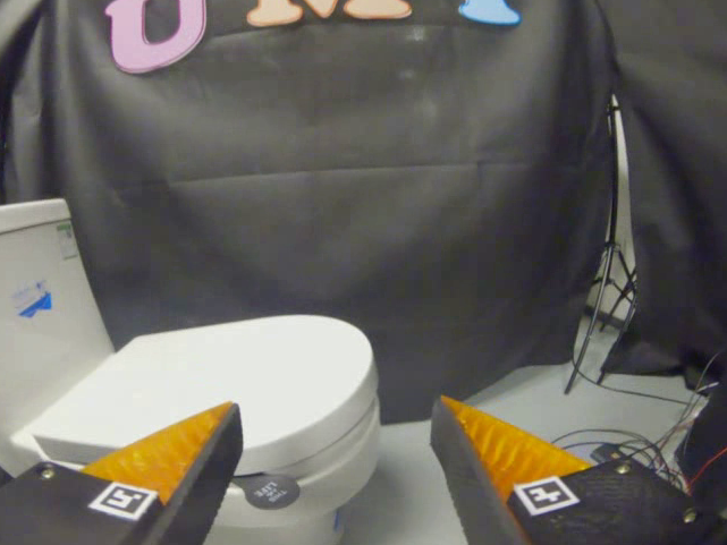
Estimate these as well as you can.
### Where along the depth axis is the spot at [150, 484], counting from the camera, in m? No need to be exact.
Roughly 0.07 metres

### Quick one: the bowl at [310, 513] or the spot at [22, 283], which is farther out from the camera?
The spot at [22, 283]

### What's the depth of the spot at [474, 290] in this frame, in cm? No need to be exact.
Roughly 80 centimetres

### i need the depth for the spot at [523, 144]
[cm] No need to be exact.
Roughly 70 centimetres

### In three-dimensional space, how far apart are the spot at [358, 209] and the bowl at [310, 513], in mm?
Roughly 624 millimetres

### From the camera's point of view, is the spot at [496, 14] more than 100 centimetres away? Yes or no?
No

